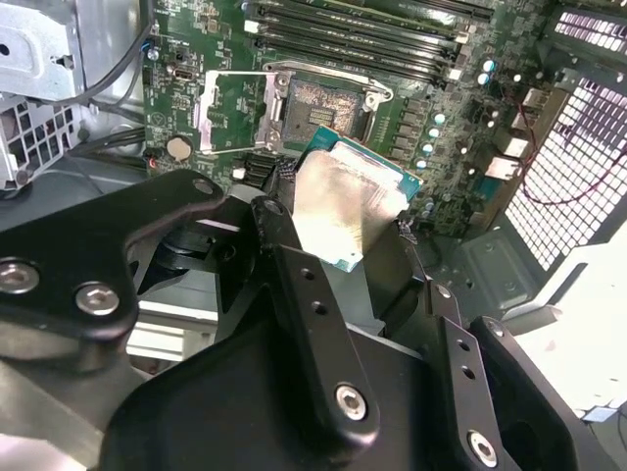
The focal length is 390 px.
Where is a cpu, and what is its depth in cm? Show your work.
Location: (348, 212)
Endpoints: (295, 175), (384, 226)
Size in pixels = √((384 − 295)² + (226 − 175)²) = 103 px
Physical size ≈ 3.8 cm
Distance = focal length × physical size / size in pixels = 390 × 3.8 / 103 = 14.4 cm
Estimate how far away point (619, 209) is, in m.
0.20
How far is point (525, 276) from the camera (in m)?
0.27
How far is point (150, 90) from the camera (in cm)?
30.6
